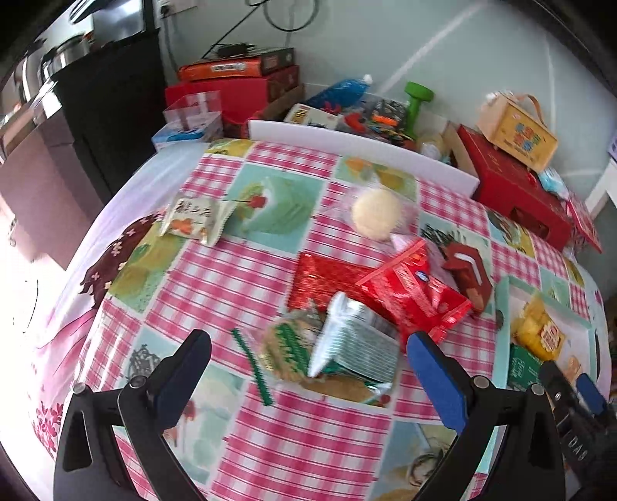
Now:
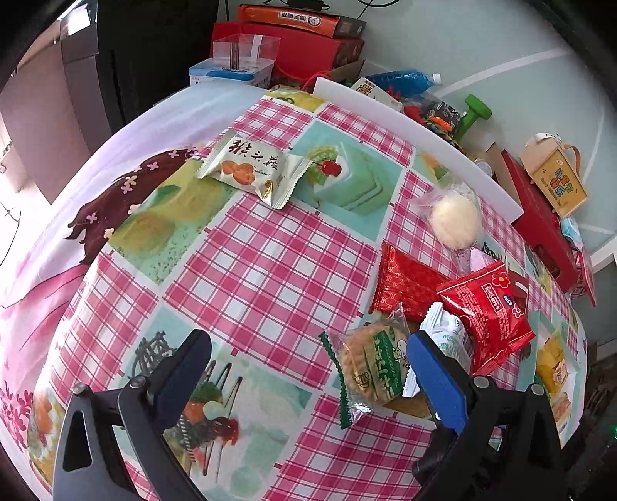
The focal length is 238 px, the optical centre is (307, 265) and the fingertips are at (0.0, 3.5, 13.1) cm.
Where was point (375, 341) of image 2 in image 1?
[276, 331]
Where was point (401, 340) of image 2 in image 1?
[306, 329]
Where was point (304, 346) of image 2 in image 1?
[235, 343]
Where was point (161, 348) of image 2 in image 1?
[145, 355]
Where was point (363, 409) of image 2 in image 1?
[280, 389]
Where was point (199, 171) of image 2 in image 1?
[159, 231]
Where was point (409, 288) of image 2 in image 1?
[323, 286]
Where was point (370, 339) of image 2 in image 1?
[272, 330]
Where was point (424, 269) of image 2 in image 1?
[342, 266]
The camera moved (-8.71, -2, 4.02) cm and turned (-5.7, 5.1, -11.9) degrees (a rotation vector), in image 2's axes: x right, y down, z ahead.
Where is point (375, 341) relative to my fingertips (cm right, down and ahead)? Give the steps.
In image 1: (276, 331)
Lens distortion: small
Corrected for the turn = (276, 331) rotated by (5.7, -5.1, 11.9) degrees = (245, 297)
Disparity in x = 245 - 375 = -130 px
Pixels from centre = 245 - 307 = -62 px
Depth = (focal length * move right - pixels from centre * move ahead) / disparity = (238 * (-8.71) - (-62) * 4.02) / (-130) = (-2072.98 - (-249.24)) / (-130) = -1823.74 / (-130) = 14.0 cm
Right of the camera ≈ 4.3 cm
Down from the camera ≈ 4.8 cm
Offset = (right, down, depth) - fingertips = (4.3, 4.8, 14.0) - (0.0, 3.5, 13.1) = (4.3, 1.3, 0.9) cm
Is that point where the fingertips would close? maybe
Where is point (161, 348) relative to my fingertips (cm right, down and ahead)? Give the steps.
In image 1: (145, 355)
Lens distortion: too large to triangulate
Depth ≈ 12.5 cm
Right of the camera ≈ -9.4 cm
Down from the camera ≈ 5.4 cm
Offset = (right, down, depth) - fingertips = (-9.4, 5.4, 12.5) - (0.0, 3.5, 13.1) = (-9.4, 1.9, -0.6) cm
Is that point where the fingertips would close? no
